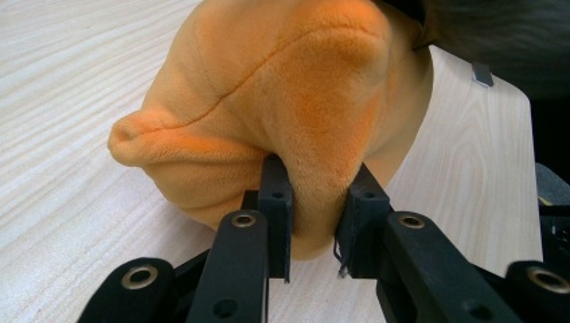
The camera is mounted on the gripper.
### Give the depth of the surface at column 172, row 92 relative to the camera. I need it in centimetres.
About 9.2 centimetres from the camera.

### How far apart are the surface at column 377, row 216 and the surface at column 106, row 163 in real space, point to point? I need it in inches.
Just about 6.2 inches.

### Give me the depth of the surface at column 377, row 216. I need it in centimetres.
Estimated at 7.7 centimetres.

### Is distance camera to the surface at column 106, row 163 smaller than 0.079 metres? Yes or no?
no

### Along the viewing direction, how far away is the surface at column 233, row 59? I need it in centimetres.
The camera is 8.0 centimetres from the surface at column 233, row 59.

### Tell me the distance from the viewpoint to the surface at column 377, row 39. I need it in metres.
Approximately 0.067 metres.

